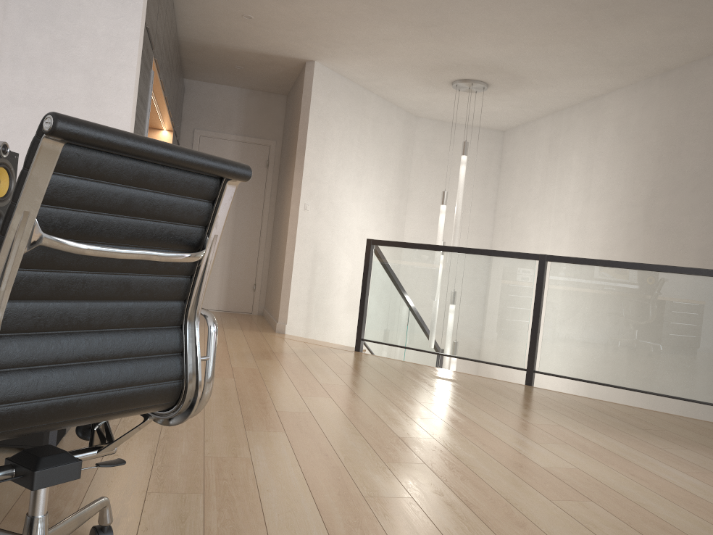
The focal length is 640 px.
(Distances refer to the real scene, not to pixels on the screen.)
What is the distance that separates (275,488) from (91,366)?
1164 millimetres

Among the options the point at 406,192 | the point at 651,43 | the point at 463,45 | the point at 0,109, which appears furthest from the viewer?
the point at 406,192

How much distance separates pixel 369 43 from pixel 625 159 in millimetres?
2579

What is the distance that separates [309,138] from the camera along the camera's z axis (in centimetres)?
634

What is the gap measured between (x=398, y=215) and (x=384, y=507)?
6.10 meters

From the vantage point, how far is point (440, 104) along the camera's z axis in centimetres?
744

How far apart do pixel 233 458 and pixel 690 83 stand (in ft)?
15.6

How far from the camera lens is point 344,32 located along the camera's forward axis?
5410 mm

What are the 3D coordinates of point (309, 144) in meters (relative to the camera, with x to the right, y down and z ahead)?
(-0.46, -1.22, 6.36)

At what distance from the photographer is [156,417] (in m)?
1.50

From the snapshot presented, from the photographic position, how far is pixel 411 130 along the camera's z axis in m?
8.15

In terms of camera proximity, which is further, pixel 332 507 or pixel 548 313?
pixel 548 313

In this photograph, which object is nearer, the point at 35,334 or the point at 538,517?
the point at 35,334

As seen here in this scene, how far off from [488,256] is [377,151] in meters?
2.80

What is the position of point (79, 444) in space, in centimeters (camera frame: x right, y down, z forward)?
(-106, 67, 245)

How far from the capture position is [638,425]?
12.7 feet

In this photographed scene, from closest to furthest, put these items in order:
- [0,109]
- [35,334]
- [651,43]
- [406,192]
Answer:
[35,334]
[0,109]
[651,43]
[406,192]

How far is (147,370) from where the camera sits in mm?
1340

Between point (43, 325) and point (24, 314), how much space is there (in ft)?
0.14

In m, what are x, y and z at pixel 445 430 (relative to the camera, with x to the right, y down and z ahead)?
(0.45, 0.83, 3.26)

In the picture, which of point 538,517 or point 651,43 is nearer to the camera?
point 538,517

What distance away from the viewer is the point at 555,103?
6884 mm

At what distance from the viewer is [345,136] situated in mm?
6889
